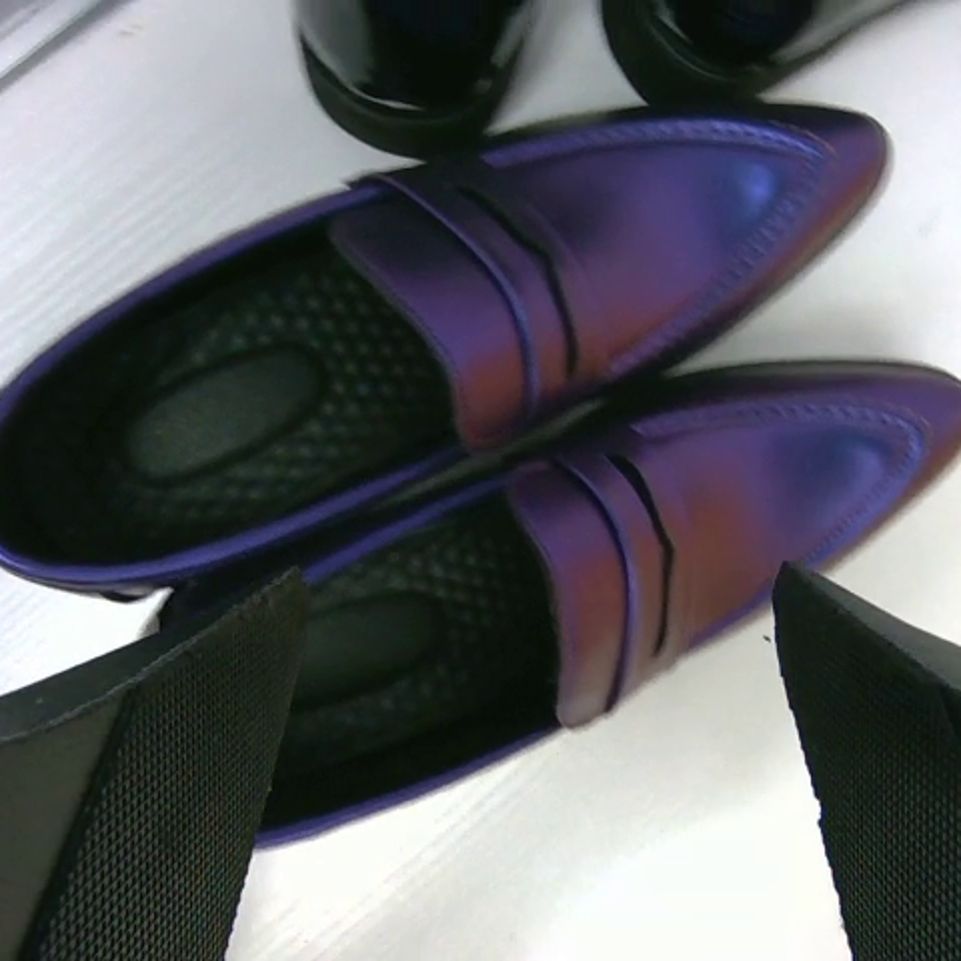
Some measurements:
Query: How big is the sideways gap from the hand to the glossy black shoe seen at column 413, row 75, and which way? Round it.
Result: left: 4cm
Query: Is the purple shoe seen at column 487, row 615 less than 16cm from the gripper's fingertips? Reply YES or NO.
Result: YES
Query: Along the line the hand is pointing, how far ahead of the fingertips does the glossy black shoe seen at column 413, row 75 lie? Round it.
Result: 15cm
